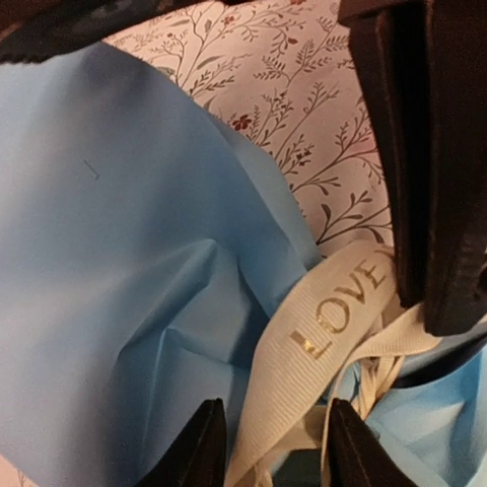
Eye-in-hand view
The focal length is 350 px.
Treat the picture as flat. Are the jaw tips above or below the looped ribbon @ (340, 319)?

below

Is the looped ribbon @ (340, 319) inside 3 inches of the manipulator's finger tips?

yes

